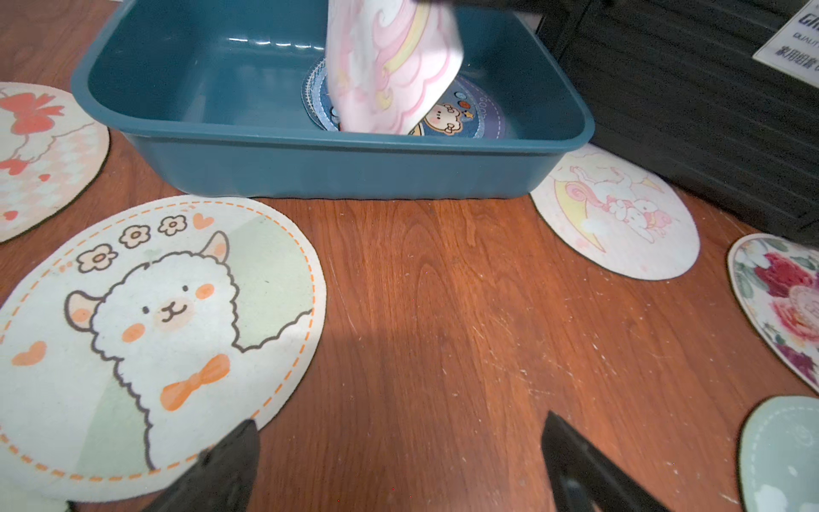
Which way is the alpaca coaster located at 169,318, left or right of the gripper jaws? left
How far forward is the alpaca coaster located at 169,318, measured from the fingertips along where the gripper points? 3.1 inches
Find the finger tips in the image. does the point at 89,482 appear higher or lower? lower
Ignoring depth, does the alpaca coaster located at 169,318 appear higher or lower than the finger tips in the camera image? higher
